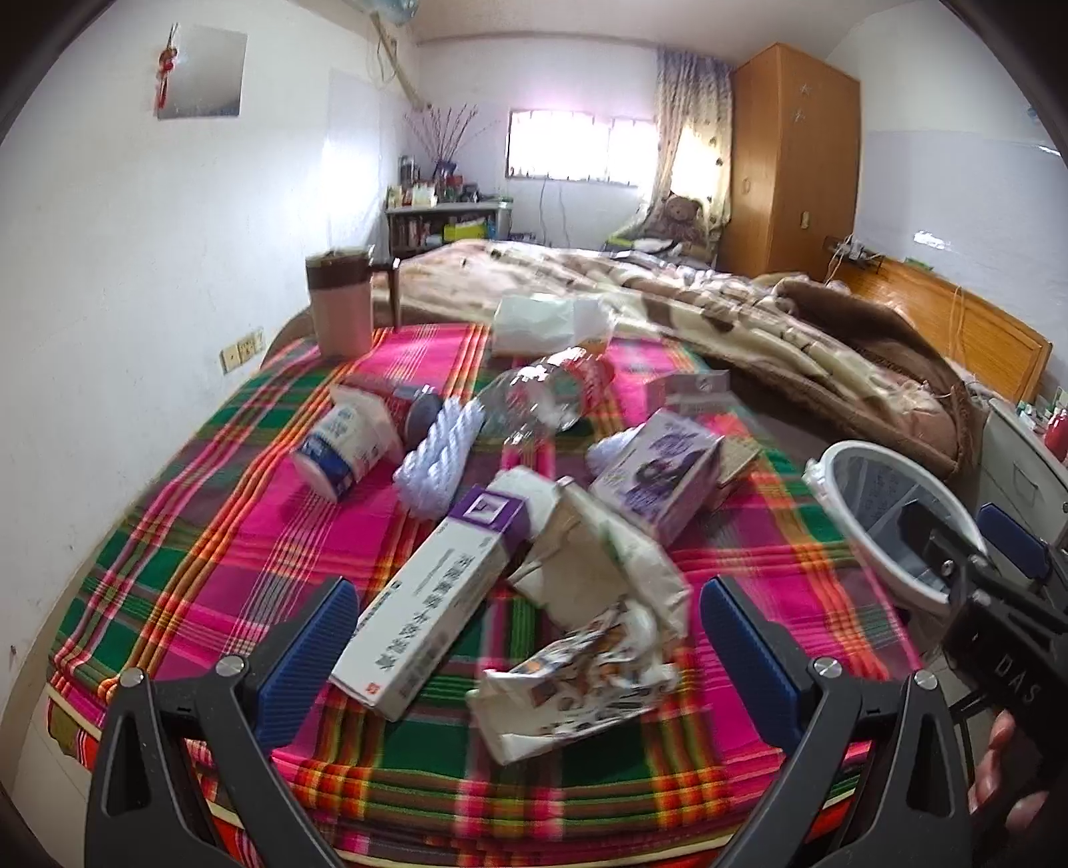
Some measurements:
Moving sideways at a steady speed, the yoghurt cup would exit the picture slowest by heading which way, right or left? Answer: right
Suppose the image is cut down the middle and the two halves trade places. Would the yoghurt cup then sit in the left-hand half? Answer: no
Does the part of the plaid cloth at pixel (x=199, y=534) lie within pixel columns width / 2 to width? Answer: no
